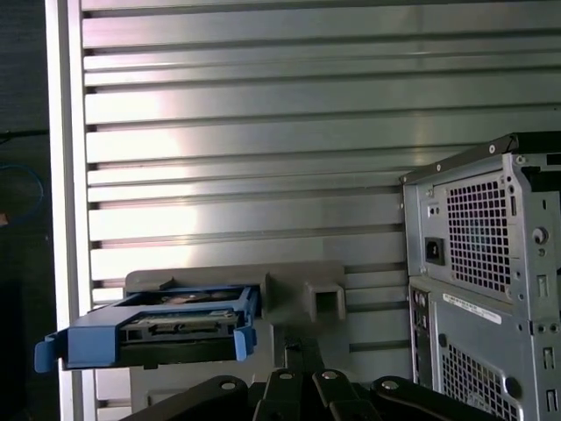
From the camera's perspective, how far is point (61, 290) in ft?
1.136

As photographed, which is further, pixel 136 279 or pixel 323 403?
pixel 136 279

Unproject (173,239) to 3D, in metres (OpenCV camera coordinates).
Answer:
(-0.108, 0.025, 0.351)

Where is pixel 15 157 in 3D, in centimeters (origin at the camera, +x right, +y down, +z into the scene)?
(-91.1, -19.7, 117.5)

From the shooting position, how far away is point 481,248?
9.67 inches

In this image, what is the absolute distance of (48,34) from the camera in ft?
1.168

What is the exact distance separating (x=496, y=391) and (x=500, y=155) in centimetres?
14.5

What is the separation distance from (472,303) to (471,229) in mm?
57

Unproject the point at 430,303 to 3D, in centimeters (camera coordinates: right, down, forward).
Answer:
(12.9, 7.6, 29.6)

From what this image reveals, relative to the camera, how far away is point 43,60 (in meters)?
1.192

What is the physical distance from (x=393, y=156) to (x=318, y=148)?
0.078 metres

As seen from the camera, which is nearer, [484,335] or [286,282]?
[484,335]

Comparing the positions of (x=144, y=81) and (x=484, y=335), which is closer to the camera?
(x=484, y=335)

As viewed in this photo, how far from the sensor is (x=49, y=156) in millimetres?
1176

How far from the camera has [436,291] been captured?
0.940ft

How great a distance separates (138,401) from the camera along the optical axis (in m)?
0.336

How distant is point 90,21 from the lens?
1.168 ft

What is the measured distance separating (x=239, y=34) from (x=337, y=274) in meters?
0.267

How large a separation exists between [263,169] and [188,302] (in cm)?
15.2

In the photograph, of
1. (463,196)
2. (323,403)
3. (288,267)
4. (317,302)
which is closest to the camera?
(323,403)

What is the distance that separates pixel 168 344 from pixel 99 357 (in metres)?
0.038

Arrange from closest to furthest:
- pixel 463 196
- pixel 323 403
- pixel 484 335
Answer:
pixel 323 403 < pixel 484 335 < pixel 463 196

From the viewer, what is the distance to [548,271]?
0.600 feet
